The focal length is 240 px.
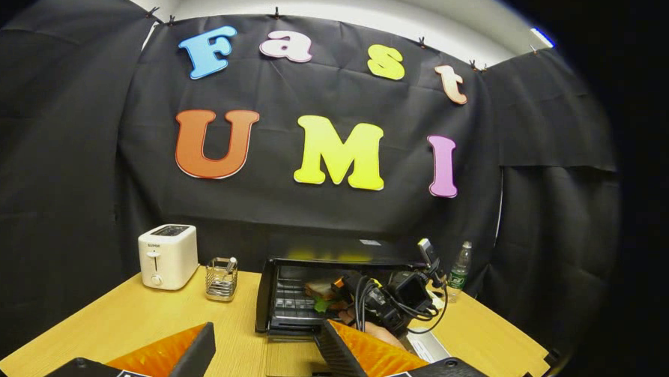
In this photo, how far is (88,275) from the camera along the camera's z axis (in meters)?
0.443

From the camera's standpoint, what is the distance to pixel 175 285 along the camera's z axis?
17.93 inches

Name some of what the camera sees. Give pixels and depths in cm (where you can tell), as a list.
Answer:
- glass holder [222,279]
- white toaster [167,255]: 44.8 cm
- electric oven [321,285]

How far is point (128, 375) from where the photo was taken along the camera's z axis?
0.034 m

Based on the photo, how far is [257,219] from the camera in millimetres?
793

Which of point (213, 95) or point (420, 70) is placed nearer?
point (213, 95)

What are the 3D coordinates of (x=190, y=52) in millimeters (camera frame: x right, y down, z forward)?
(-573, -753, 781)

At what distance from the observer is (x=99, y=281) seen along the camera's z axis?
486 millimetres

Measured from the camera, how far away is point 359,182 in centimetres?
91.4

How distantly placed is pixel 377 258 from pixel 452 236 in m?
0.709

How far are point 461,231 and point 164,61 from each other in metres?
1.593

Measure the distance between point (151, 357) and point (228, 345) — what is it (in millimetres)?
358

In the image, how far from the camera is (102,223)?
1.785 feet

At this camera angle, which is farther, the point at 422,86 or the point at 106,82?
the point at 422,86

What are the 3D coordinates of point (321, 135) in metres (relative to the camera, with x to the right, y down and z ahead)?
(-0.040, -0.230, 0.895)

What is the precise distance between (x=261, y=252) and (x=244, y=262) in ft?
0.249

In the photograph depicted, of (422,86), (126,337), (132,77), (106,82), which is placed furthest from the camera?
(422,86)

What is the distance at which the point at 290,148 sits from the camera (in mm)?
856
